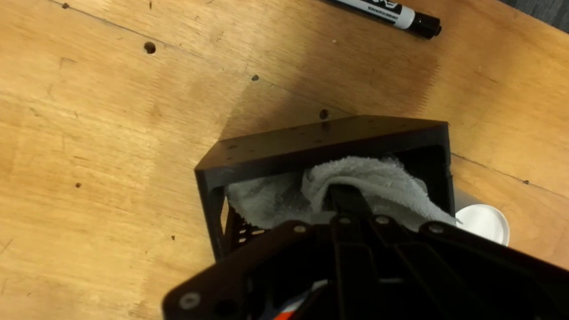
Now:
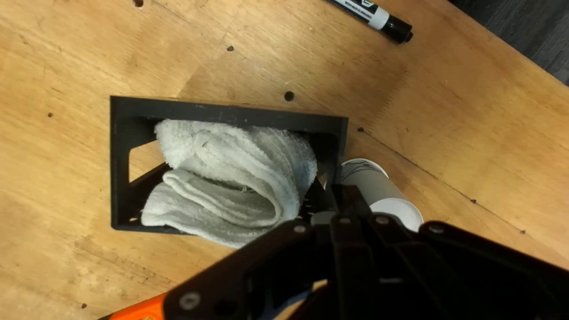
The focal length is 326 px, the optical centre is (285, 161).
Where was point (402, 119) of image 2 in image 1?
[442, 115]
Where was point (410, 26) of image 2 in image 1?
[437, 20]
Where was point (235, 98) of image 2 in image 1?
[267, 127]
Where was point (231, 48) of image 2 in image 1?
[256, 77]
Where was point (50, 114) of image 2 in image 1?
[77, 185]
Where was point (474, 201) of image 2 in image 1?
[526, 182]
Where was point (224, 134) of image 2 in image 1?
moved
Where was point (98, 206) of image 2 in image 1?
[146, 269]
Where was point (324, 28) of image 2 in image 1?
[348, 38]
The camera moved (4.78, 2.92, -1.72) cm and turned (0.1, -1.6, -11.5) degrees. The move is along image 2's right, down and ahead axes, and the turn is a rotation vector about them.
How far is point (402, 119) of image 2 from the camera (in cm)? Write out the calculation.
Match in image 1: (442, 115)
Lens distortion: small
With the camera's turn undone = (442, 115) rotated by (-0.1, 1.6, 11.5) degrees = (459, 149)
Parallax in x = 459 − 402 = 57 px
Pixels from centre = 459 − 285 = 174 px
Depth = (focal length × move right − pixels from centre × move ahead) / parallax = (326 × 4.78 − 174 × (-1.72)) / 57 = (1558.28 − (-299.28)) / 57 = 1857.56 / 57 = 32.6 cm
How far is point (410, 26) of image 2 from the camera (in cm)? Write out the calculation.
Match in image 1: (437, 20)
Lens distortion: small
With the camera's turn undone = (437, 20) rotated by (-0.1, 1.6, 11.5) degrees = (474, 53)
Parallax in x = 474 − 410 = 64 px
Pixels from centre = 474 − 285 = 189 px
Depth = (focal length × move right − pixels from centre × move ahead) / parallax = (326 × 4.78 − 189 × (-1.72)) / 64 = (1558.28 − (-325.08)) / 64 = 1883.36 / 64 = 29.4 cm
